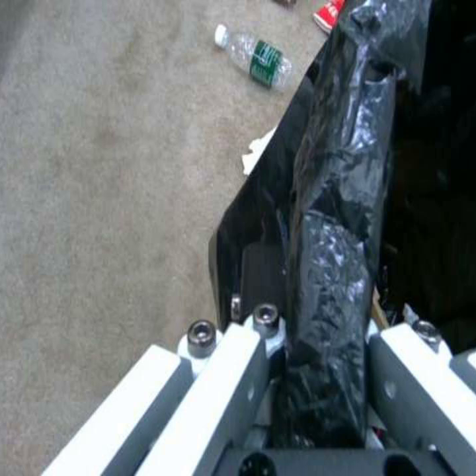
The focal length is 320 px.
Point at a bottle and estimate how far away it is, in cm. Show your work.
Position in the image: (266, 63)
Endpoints: (215, 33), (287, 77)
Apparent size = √((287 - 215)² + (77 - 33)²) = 84 px
True size ≈ 16.8 cm
Depth = focal length · true size / apparent size = 320 · 16.8 / 84 = 64.0 cm
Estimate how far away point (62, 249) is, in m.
0.492
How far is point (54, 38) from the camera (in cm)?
60.4
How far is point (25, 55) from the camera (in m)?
0.576
